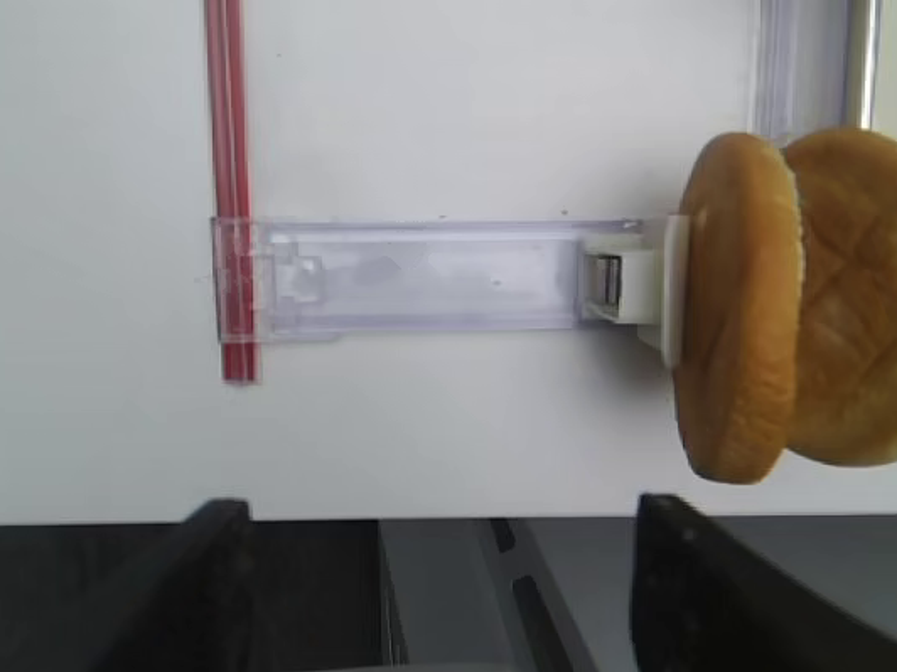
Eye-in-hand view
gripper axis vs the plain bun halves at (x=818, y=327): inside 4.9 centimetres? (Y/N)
N
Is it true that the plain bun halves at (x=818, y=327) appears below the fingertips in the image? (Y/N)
N
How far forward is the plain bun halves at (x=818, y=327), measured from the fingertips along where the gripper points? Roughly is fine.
0.11 metres
